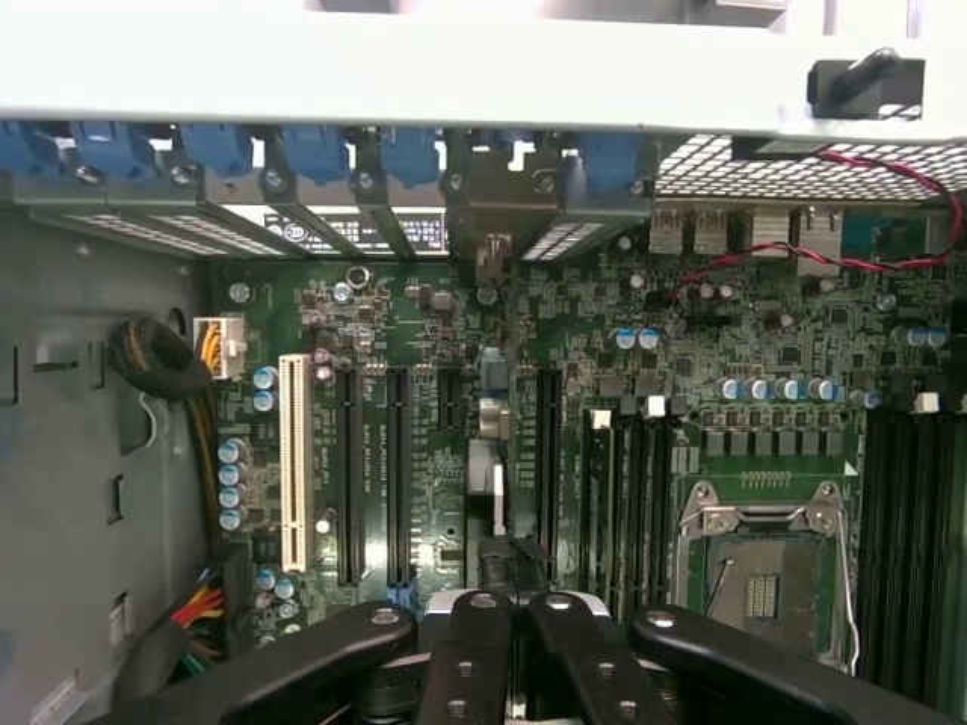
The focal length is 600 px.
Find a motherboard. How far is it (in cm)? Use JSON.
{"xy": [645, 423], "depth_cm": 24.5}
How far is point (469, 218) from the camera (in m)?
0.144
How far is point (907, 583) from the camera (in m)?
0.258
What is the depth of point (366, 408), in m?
0.244
